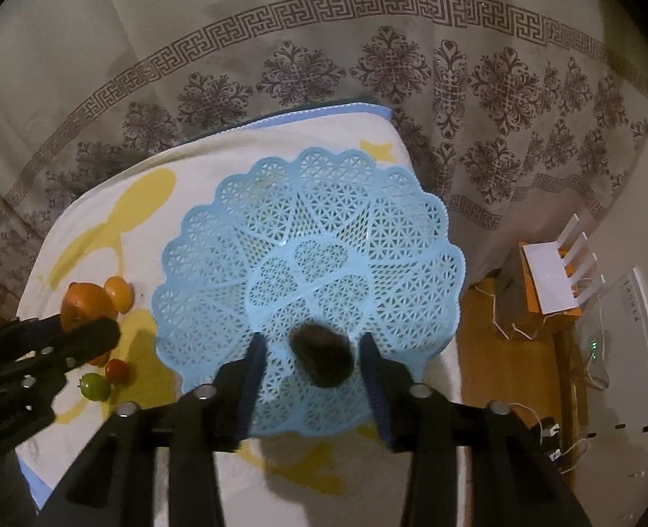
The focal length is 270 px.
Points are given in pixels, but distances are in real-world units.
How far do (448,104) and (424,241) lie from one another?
245 mm

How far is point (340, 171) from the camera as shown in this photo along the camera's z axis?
22.2 centimetres

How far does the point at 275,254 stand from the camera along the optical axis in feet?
0.779

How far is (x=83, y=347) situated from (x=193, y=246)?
131mm

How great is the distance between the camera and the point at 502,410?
0.062 m

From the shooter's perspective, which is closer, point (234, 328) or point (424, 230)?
point (424, 230)

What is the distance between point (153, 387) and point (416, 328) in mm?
231

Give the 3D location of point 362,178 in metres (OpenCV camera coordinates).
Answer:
(0.032, -0.070, 0.215)

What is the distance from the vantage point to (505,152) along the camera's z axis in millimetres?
350

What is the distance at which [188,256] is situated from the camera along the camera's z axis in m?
0.204

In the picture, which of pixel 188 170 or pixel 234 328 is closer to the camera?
pixel 234 328

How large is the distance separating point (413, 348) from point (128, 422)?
146mm

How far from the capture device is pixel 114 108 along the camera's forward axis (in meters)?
0.339

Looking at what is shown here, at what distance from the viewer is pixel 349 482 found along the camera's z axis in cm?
13.6

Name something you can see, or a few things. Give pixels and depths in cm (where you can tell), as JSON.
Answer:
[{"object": "basket", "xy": [314, 230], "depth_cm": 24.1}, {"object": "dark round fruit", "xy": [321, 356]}, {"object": "patterned curtain", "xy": [358, 79], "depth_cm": 36.0}, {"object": "orange box", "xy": [529, 300], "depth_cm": 59.8}]

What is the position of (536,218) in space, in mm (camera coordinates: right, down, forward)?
(616, -135, 604)

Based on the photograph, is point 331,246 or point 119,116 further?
point 119,116

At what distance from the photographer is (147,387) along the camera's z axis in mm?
198
